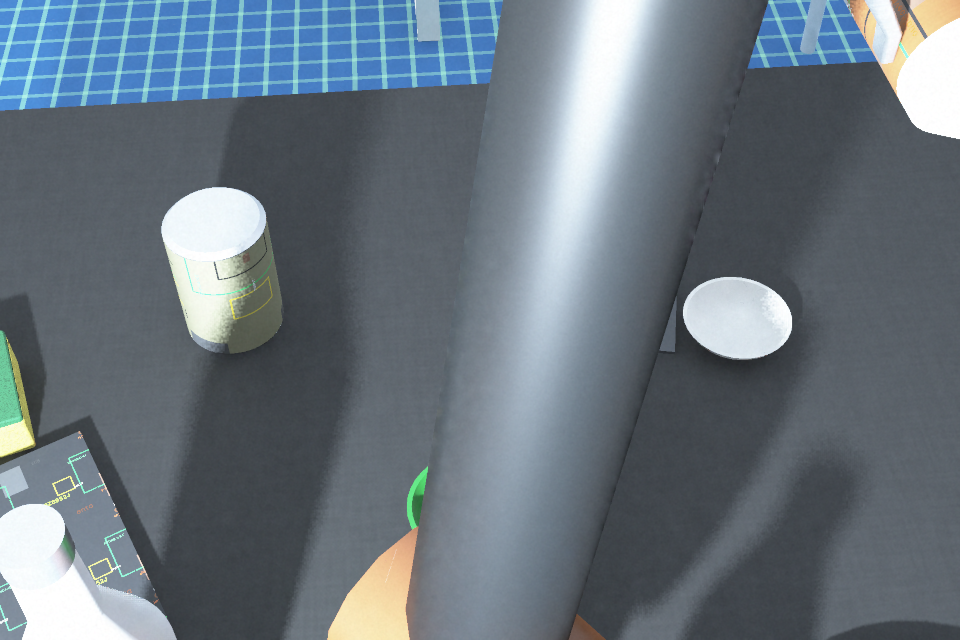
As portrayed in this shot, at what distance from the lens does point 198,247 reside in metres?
0.871

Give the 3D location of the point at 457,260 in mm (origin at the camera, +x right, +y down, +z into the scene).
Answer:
(-18, -48, 1014)

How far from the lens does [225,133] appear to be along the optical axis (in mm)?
1117

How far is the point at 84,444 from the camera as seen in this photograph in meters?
0.878

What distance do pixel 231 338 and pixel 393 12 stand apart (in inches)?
64.84

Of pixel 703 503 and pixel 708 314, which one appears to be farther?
pixel 708 314

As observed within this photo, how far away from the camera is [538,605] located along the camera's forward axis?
0.510m

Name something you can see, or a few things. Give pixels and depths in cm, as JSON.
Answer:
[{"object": "bowl", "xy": [737, 318], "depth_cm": 96.6}]

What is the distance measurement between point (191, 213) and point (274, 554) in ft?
0.816

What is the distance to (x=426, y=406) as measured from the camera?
3.010ft

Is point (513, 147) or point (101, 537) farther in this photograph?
point (101, 537)

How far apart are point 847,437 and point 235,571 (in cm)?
43.8

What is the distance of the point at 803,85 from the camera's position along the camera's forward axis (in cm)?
115.6

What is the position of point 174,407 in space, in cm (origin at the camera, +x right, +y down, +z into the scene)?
(-22.4, 6.4, 91.8)

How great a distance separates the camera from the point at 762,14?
1.167 feet

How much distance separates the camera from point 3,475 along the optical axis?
861 mm

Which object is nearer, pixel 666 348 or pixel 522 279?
pixel 522 279

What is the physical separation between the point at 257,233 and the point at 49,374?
0.202 metres
